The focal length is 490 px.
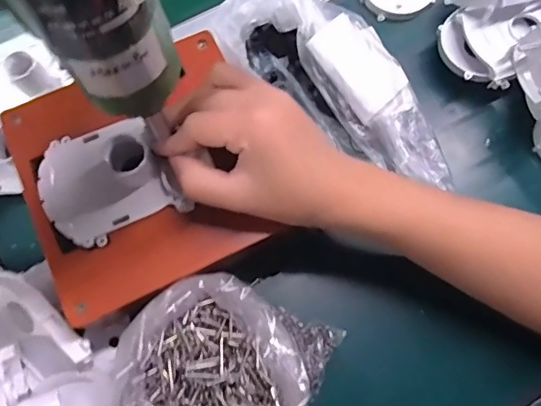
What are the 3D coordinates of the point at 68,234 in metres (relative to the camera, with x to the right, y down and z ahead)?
(-0.120, 0.019, 0.300)

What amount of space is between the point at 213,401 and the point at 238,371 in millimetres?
21

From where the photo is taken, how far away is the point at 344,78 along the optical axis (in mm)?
370

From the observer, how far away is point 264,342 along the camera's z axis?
0.282m

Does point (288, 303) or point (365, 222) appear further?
point (288, 303)

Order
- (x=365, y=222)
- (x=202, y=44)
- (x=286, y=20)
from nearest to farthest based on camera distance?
(x=365, y=222) → (x=202, y=44) → (x=286, y=20)

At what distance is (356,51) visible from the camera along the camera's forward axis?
375 mm

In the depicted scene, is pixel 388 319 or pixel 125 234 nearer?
pixel 125 234

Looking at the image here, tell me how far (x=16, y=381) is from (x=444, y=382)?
0.284 meters

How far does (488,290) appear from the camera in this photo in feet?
0.995

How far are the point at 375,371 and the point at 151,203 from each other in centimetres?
19.8

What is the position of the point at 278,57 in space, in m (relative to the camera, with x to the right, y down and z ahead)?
(0.007, -0.122, 0.406)

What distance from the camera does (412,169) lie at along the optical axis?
1.197 ft

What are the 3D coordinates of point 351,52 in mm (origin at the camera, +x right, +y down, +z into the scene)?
(63, -117, 375)

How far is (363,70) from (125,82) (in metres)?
0.229

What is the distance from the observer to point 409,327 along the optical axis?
359mm

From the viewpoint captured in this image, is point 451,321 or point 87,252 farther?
point 451,321

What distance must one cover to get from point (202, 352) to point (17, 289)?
4.65 inches

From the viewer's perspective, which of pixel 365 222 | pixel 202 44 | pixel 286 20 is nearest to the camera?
pixel 365 222

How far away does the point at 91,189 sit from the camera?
30.5 cm

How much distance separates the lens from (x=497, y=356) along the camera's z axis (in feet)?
1.100

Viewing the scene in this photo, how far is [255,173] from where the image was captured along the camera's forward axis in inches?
10.36
